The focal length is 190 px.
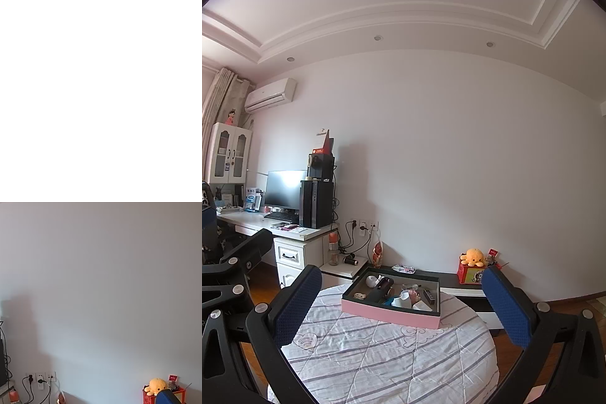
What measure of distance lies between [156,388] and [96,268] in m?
1.112

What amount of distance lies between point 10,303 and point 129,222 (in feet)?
4.507

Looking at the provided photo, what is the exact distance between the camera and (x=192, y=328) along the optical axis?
5.530 ft

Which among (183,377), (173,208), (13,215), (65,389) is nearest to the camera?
(65,389)

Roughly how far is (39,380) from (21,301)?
0.685 meters

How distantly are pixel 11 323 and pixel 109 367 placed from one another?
0.907 meters

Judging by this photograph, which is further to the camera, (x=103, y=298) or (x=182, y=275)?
(x=182, y=275)

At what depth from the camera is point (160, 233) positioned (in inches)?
72.83

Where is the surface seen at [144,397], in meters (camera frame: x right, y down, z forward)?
(0.391, 0.782, 1.483)

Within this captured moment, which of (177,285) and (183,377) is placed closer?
(183,377)

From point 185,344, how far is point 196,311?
34.1 cm

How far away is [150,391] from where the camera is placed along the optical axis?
1367 mm

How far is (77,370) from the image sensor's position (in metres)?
1.494

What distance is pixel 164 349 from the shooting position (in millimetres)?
1615

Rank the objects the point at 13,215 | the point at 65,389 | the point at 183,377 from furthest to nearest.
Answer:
1. the point at 13,215
2. the point at 183,377
3. the point at 65,389

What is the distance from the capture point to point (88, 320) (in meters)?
1.587

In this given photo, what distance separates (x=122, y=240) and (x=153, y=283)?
0.494m

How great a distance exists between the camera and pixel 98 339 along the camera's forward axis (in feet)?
5.132

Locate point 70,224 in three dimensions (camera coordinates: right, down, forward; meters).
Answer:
(-0.270, -0.763, 1.756)

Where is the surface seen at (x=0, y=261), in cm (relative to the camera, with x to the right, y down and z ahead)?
(-91.7, -42.5, 161.2)

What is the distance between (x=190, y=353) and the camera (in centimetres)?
163.7

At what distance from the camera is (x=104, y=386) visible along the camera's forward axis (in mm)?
1492

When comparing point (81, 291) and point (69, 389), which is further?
point (81, 291)
